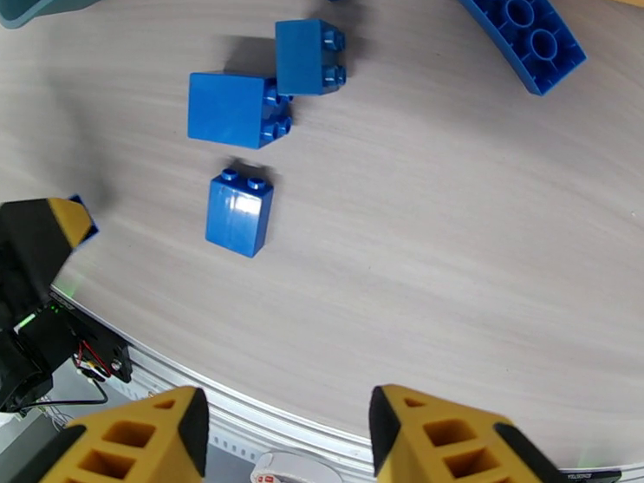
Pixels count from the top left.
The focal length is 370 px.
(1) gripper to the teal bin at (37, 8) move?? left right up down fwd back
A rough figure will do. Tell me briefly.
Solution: 0.14 m to the left, 0.13 m up and 0.10 m forward to get there.
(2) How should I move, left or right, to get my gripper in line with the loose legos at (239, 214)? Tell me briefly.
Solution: Going by the photo, left.
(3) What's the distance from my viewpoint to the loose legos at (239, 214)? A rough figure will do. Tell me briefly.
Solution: Around 0.19 m.
